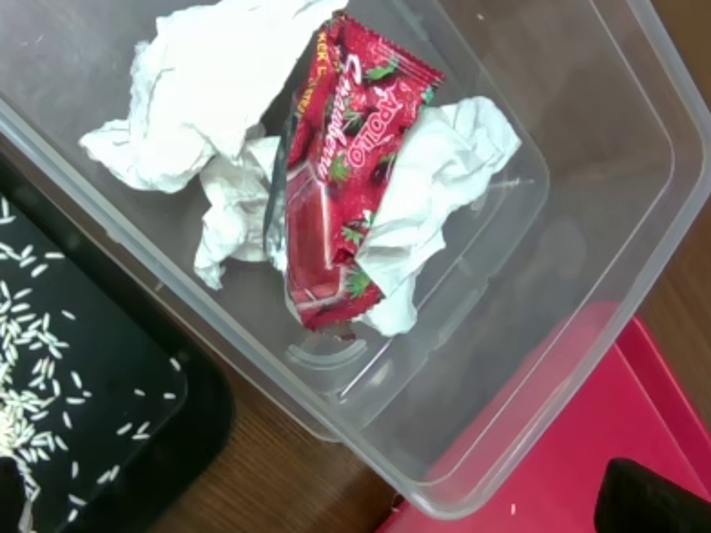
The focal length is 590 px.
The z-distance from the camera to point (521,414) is 20.6 cm.
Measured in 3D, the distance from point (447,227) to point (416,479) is 14.6 cm.
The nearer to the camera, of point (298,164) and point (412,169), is point (298,164).
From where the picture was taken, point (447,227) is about 30.5 cm away.
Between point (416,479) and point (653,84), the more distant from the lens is point (653,84).
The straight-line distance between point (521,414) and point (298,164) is 12.0 cm.
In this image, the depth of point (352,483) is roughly 29.5 cm.
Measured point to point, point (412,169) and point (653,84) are 9.8 cm apart.
